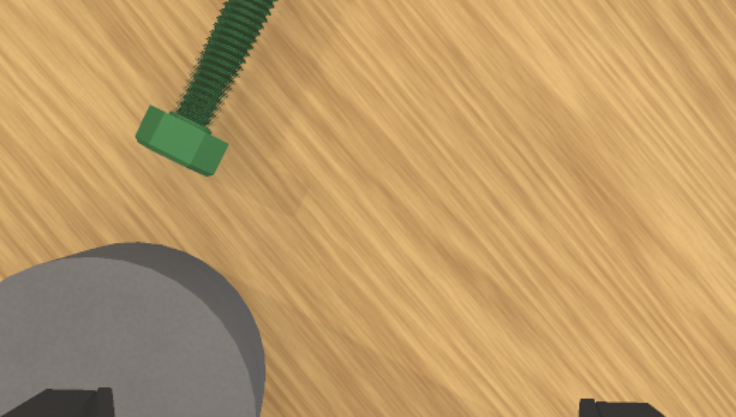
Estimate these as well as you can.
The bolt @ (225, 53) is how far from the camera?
Its depth is about 21.4 cm.
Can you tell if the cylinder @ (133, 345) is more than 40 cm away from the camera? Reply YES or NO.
NO
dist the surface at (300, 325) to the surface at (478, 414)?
That's roughly 4.3 cm.
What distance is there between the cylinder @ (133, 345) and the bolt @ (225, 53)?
I'd say 6.6 cm.
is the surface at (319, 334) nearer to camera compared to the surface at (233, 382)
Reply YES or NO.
NO
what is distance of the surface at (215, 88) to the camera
I'd say 21.5 cm.
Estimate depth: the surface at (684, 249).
Depth: 23.3 cm.
